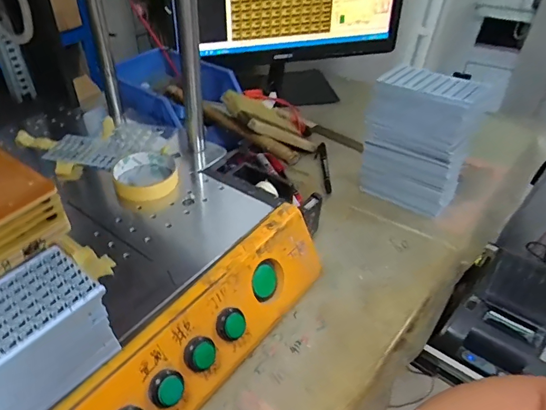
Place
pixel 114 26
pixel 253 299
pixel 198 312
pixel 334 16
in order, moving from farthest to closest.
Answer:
pixel 114 26 → pixel 334 16 → pixel 253 299 → pixel 198 312

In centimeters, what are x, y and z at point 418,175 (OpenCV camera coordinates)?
(18.6, -3.6, 57.8)

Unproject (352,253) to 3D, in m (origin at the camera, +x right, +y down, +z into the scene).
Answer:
(0.099, 0.065, 0.545)

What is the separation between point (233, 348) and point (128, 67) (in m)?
0.615

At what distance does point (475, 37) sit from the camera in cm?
121.3

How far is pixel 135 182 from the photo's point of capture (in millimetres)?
536

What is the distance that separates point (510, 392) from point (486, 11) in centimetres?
104.6

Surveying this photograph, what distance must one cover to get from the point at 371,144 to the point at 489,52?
2.556 ft

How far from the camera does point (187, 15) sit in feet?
1.501

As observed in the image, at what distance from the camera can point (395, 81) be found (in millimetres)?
549

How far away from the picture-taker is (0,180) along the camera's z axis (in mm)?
345

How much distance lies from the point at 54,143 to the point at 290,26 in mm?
489

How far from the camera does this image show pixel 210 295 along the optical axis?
0.375 m

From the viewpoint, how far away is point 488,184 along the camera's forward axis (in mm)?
698

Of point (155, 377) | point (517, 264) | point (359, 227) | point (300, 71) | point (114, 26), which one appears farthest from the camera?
point (114, 26)

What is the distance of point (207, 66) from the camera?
0.705 m

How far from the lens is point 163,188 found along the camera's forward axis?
48.4 centimetres

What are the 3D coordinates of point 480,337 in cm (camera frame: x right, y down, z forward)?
(29.5, 19.5, 62.8)

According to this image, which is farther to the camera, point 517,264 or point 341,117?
point 341,117

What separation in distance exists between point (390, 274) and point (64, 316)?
0.388 m

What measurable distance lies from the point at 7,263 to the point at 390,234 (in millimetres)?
464

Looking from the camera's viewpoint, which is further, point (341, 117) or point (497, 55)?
point (497, 55)

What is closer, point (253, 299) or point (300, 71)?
point (253, 299)
